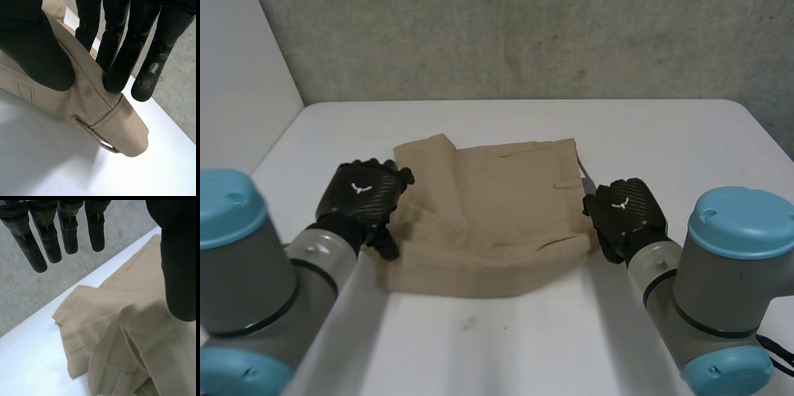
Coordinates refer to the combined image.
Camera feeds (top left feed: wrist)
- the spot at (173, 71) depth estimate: 61cm
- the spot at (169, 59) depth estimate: 61cm
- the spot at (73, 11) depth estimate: 74cm
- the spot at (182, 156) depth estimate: 51cm
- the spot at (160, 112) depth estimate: 61cm
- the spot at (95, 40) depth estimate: 68cm
